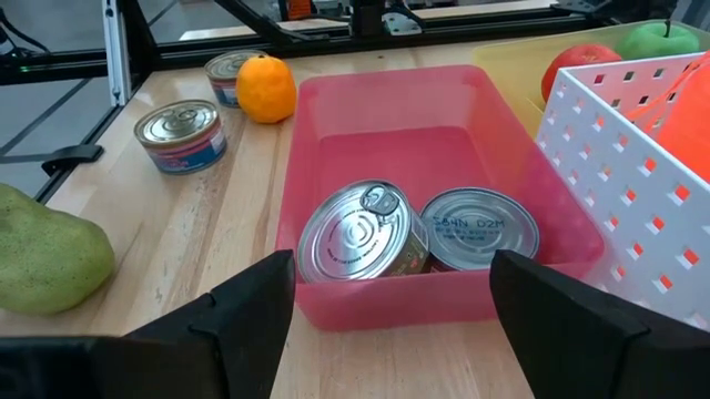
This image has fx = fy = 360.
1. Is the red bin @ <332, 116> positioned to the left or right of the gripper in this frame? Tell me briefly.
Aligning the TCP with the red bin @ <332, 116> requires a shift to the left.
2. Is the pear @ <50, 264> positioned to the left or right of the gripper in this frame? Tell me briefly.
Aligning the TCP with the pear @ <50, 264> requires a shift to the left.
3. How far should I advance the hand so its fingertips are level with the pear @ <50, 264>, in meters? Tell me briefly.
The gripper's remaining advance to be level with the pear @ <50, 264> is 0.113 m.
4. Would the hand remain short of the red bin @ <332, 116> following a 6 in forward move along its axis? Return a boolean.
true
